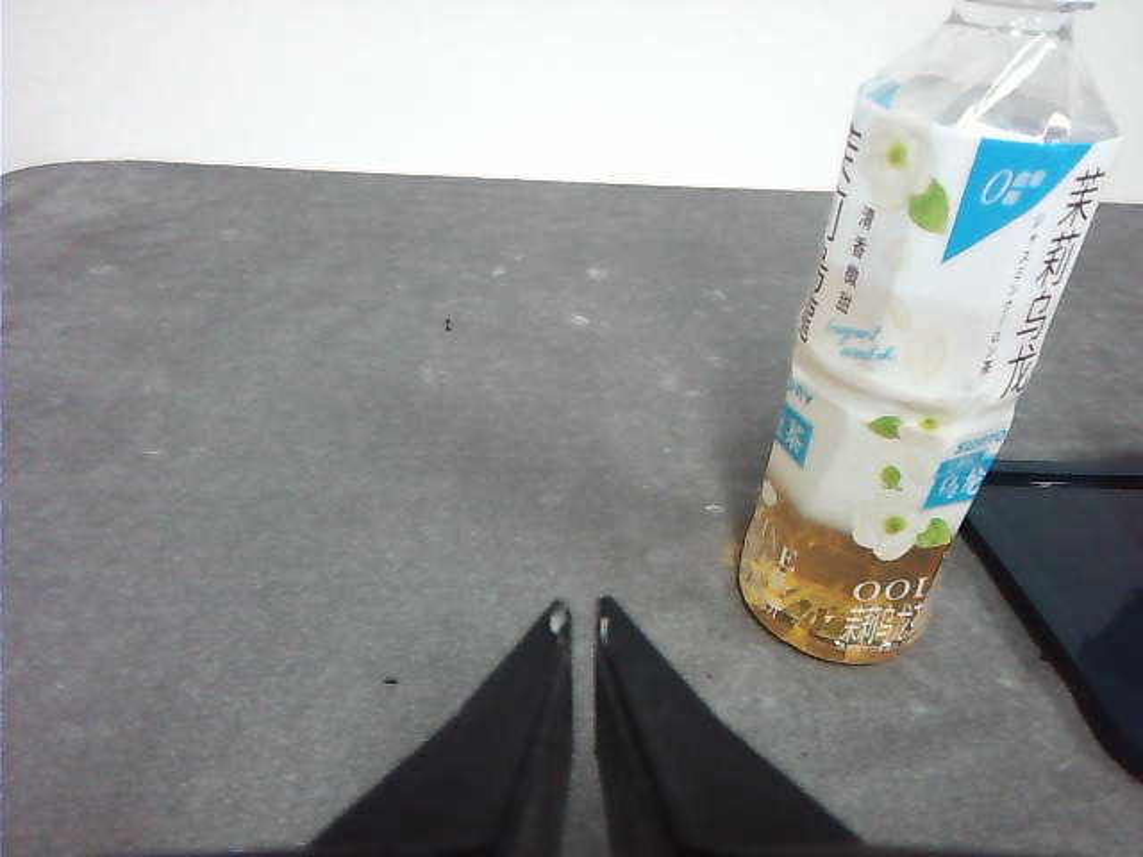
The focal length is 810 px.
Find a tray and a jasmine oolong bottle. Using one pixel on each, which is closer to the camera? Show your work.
Tray: at (1072, 591), depth ≈ 30.5 cm
Jasmine oolong bottle: at (915, 341), depth ≈ 19.3 cm
Compare the depths: 19.3 < 30.5
Closer to the camera: jasmine oolong bottle
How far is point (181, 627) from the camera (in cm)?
26.6
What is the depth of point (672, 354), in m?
0.449
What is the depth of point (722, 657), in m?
0.271
